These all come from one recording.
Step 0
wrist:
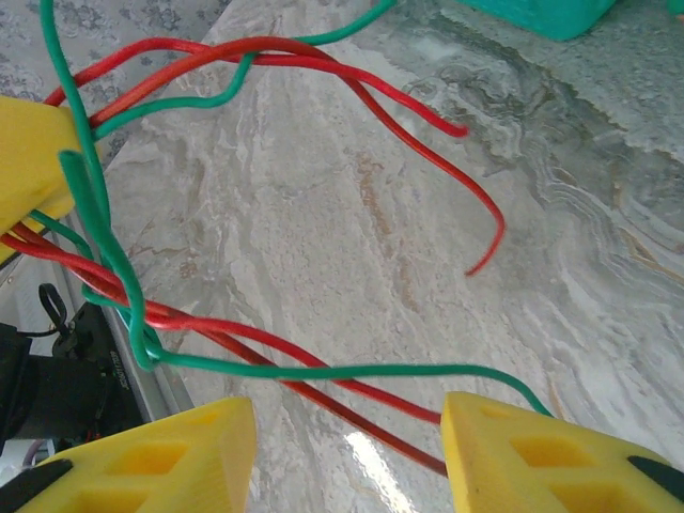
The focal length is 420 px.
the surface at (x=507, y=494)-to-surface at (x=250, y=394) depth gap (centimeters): 22
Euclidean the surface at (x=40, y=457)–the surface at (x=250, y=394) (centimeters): 25
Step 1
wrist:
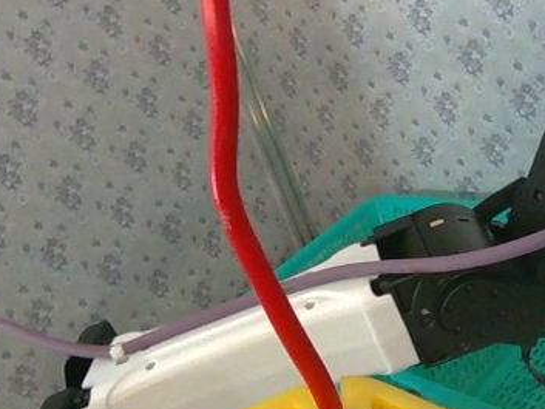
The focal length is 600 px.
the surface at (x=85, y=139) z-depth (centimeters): 89
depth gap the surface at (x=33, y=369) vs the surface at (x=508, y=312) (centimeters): 57
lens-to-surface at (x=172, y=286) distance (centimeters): 99
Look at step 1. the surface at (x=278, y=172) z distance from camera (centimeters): 110
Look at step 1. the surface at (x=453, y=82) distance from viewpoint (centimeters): 78
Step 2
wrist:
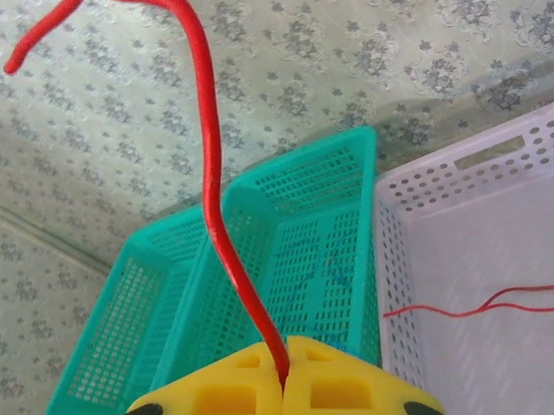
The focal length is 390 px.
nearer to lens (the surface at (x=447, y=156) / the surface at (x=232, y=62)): surface at (x=447, y=156)
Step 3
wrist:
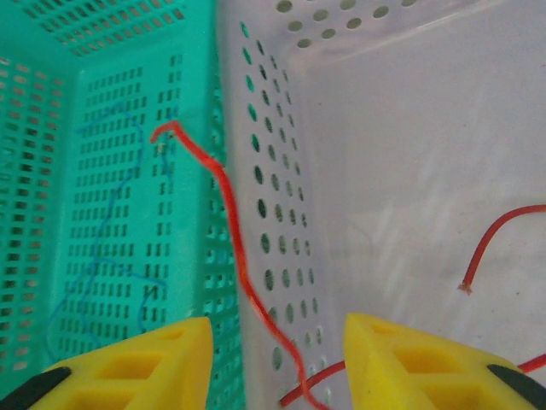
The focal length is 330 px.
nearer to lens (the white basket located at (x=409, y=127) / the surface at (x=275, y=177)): surface at (x=275, y=177)
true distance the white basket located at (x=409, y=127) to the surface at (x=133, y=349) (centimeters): 17
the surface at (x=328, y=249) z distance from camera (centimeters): 19
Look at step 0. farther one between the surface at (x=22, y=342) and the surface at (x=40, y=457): surface at (x=40, y=457)
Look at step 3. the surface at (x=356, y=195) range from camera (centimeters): 19
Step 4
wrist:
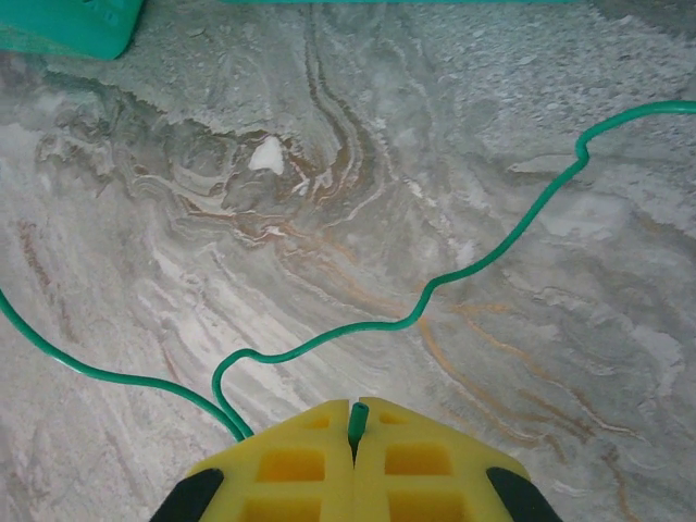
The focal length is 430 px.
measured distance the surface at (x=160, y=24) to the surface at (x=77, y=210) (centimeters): 13
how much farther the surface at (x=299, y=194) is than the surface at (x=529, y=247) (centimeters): 5
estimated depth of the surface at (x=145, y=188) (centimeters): 24
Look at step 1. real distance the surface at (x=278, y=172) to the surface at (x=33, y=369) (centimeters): 51
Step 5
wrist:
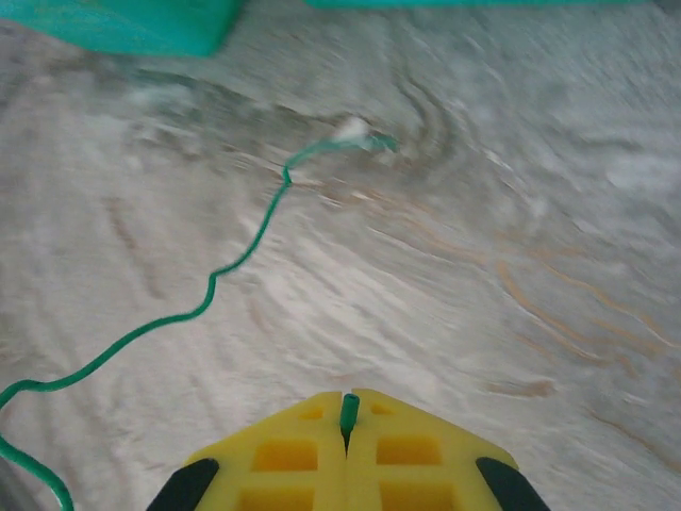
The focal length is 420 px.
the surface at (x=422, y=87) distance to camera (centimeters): 21
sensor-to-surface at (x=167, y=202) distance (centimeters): 29
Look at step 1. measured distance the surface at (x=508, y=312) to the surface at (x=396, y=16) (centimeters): 59
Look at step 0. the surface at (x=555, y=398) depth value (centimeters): 19
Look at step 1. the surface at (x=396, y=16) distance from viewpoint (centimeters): 79
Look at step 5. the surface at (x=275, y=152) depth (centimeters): 25
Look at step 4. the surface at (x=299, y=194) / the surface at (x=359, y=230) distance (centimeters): 4
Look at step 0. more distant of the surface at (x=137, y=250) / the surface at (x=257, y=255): surface at (x=137, y=250)
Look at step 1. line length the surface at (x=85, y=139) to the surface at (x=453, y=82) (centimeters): 52
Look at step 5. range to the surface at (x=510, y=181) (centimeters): 18
